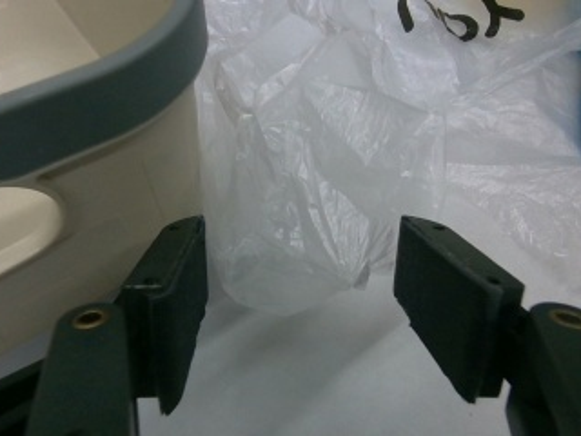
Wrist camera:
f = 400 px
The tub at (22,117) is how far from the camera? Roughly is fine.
7 centimeters

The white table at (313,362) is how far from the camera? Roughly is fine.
13 centimeters

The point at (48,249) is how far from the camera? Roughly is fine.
9 centimeters

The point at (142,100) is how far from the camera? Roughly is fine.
8 centimeters

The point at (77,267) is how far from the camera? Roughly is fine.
11 centimeters

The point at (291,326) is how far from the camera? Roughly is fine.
14 centimeters

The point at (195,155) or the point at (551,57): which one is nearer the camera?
the point at (195,155)

